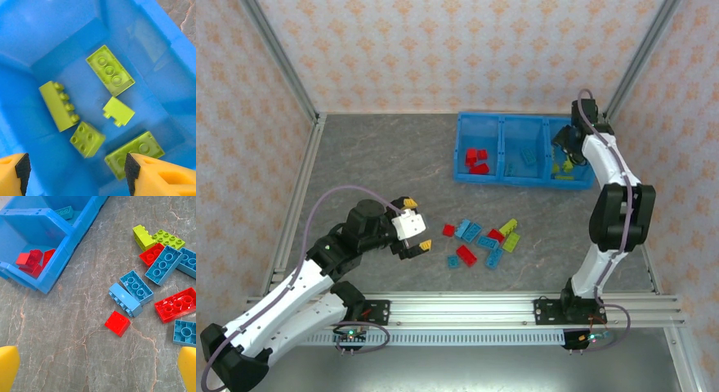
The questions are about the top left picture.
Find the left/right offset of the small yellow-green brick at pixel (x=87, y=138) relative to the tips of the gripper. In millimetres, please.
right by 13mm
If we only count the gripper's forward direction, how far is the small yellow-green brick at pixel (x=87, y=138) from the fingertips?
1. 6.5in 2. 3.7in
2. 3.7in
